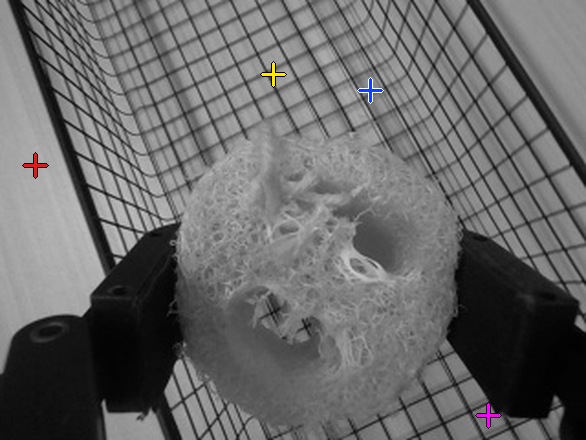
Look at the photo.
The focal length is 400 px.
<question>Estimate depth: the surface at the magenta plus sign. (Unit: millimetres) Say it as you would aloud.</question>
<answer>one hundred eighty-five millimetres</answer>
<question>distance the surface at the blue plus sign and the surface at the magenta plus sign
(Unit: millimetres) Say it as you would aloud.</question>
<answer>one hundred sixty-seven millimetres</answer>
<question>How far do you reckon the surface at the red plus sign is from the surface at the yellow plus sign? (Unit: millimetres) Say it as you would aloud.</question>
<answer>one hundred forty-four millimetres</answer>
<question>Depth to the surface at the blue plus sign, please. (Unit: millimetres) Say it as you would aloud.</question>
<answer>two hundred thirteen millimetres</answer>
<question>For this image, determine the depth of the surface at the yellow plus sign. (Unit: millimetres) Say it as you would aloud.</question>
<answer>two hundred eighteen millimetres</answer>
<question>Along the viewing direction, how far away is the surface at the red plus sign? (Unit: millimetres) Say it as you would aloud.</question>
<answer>two hundred eighteen millimetres</answer>
